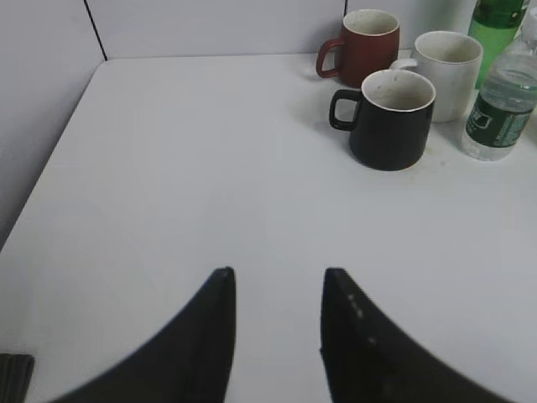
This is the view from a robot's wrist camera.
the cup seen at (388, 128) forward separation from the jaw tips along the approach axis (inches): 13
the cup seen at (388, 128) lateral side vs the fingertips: right
